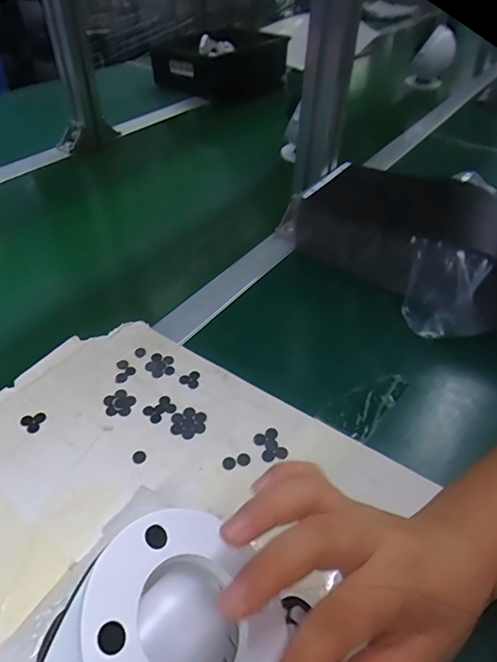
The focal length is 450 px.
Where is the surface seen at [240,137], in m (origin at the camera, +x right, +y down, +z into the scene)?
(-0.028, -0.666, 1.560)

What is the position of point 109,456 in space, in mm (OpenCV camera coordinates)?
(-108, 98, 353)

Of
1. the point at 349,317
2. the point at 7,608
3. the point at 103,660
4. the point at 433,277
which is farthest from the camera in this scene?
the point at 349,317

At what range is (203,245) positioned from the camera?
1.963 metres

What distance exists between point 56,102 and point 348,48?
0.632 m

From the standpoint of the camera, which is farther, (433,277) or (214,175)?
(214,175)

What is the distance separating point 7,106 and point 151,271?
45.57 inches

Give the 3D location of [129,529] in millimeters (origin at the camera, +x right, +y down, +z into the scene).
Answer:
(-49, 82, 187)

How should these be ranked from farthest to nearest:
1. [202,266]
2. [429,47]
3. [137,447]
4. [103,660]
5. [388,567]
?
1. [202,266]
2. [429,47]
3. [137,447]
4. [388,567]
5. [103,660]

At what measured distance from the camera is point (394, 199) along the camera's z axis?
714mm

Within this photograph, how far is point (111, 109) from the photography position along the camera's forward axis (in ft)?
3.413

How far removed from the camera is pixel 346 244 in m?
0.523

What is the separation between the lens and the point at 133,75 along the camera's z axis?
1159 millimetres

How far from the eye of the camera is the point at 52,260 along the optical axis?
3.583ft

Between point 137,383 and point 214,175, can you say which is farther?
point 214,175

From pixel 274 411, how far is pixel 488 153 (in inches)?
34.08

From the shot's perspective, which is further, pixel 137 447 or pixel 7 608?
pixel 137 447

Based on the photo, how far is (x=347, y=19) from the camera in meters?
0.476

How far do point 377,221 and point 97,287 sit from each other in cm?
80.2

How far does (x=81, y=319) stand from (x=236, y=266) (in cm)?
65.0

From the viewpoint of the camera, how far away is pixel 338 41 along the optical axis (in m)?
0.476

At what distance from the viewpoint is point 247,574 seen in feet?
0.524

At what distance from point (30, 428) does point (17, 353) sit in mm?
871
